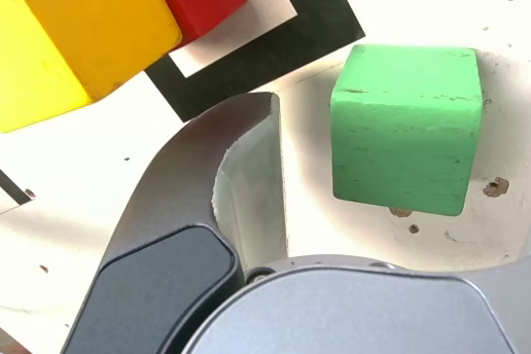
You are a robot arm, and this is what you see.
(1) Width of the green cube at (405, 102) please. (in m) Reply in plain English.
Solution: I'd estimate 0.040 m.
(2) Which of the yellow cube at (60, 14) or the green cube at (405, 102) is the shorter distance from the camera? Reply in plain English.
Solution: The yellow cube is closer to the camera.
